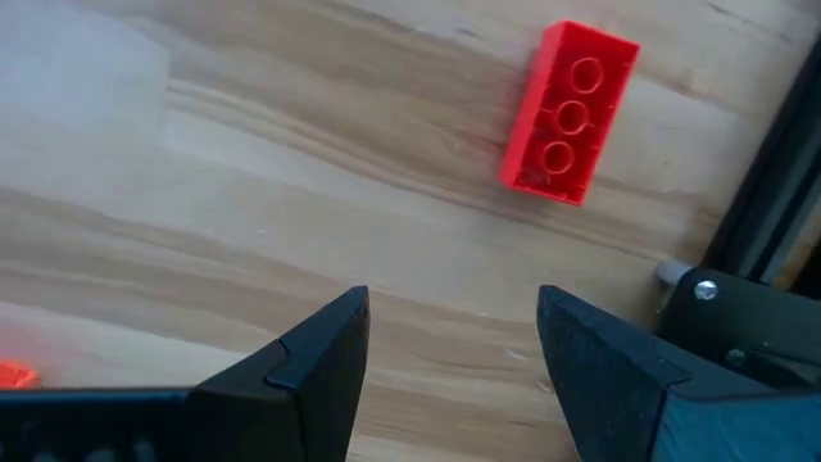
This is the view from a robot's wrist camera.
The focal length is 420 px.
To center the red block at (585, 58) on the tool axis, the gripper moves 5.2 centimetres to the right and 6.2 centimetres up.
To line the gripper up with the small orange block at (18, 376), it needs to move 19.8 centimetres to the left.
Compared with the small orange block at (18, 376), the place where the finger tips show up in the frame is higher.
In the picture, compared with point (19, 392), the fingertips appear higher.
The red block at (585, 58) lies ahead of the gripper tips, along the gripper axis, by 7.3 centimetres.
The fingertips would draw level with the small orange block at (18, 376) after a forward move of 6.1 centimetres.
